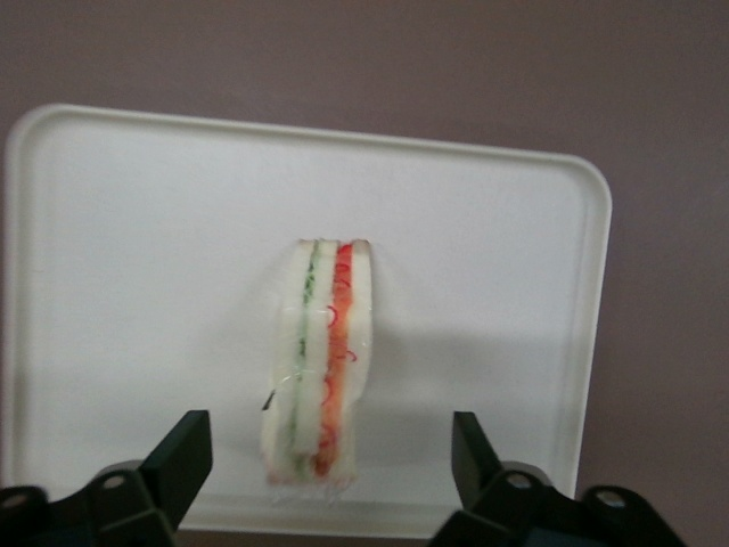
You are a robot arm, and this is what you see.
Query: Does dragging the tray located at <137, 228> leftward take it away from the middle of the image?
Result: Yes.
Query: Splitting the photo down the middle, which half would be wrong to throw away if the part of the tray located at <137, 228> is needed, left or right?
Result: Left.
